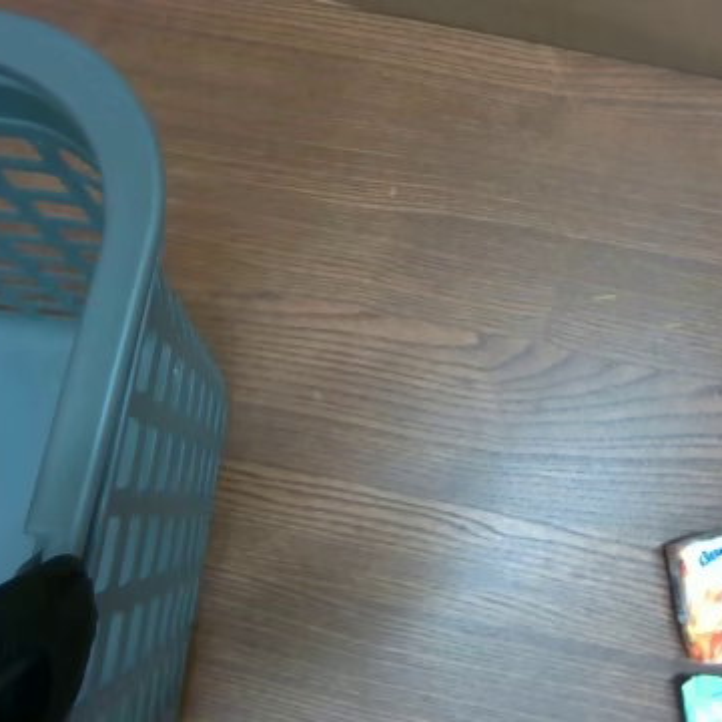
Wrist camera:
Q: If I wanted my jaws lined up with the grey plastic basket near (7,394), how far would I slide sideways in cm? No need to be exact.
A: Probably 28 cm to the left.
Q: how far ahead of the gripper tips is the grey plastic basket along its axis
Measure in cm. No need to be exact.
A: Roughly 30 cm ahead of the tips.
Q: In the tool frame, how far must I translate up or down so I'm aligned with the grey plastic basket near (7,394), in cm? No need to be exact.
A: It's 13 cm down in the gripper's frame.
